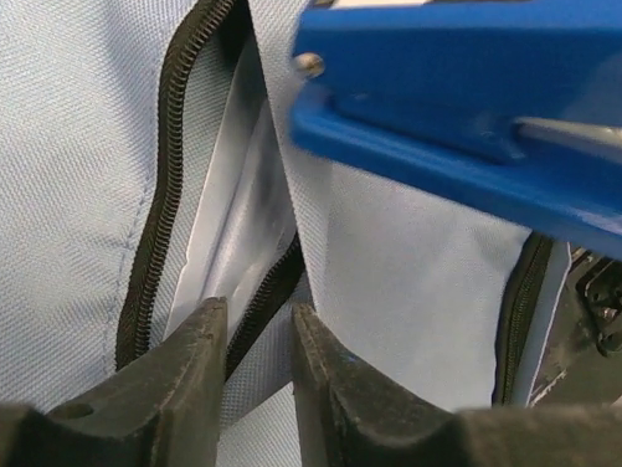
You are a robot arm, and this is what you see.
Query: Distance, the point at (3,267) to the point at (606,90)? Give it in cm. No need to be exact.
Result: 13
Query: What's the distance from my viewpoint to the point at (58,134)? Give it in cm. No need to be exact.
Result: 13
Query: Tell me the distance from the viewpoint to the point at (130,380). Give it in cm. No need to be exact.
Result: 9
